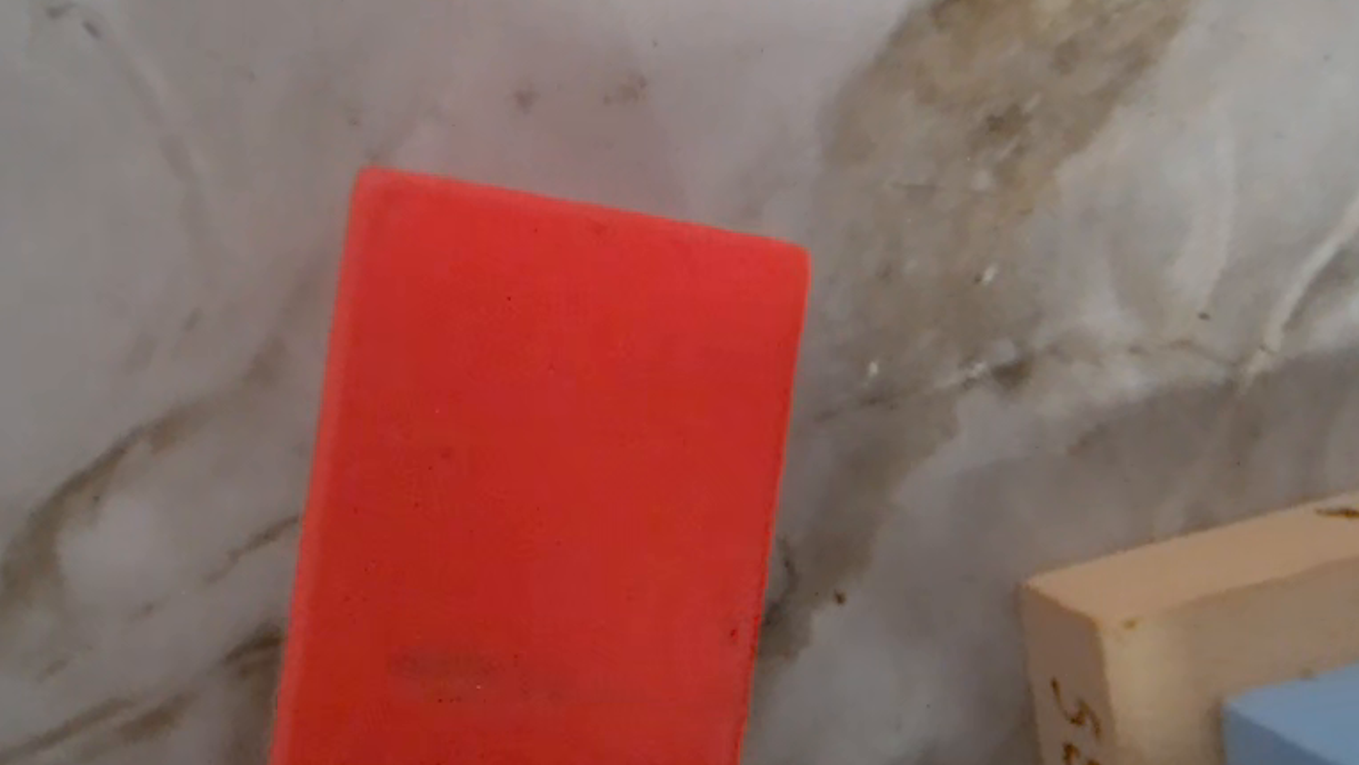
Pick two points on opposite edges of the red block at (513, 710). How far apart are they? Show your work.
True size ≈ 2.9 cm
Endpoints: (281, 676), (738, 743)
Size in pixels = √((738 - 281)² + (743 - 676)²) = 462 px
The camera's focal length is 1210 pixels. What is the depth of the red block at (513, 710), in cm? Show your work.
Depth = focal length × true size / size in pixels = 1210 × 2.9 / 462 = 7.6 cm
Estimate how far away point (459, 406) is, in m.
0.07
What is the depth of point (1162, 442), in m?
0.12
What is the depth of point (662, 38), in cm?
10.6
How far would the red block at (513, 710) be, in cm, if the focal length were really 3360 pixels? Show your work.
Depth = focal length × true size / size in pixels = 3360 × 2.9 / 462 = 21.1 cm
